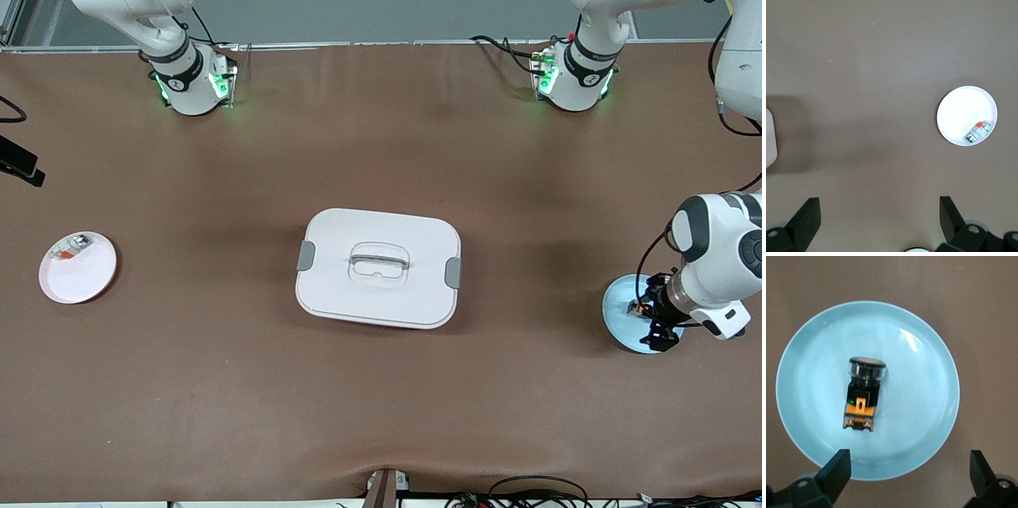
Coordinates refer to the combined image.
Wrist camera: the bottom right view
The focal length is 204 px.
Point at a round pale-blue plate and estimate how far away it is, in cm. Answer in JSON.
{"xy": [926, 360], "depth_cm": 22.0}
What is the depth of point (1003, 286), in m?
0.22
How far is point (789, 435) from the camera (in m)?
0.21
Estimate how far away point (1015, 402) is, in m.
0.24
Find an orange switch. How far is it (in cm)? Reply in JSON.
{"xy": [862, 393], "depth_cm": 19.0}
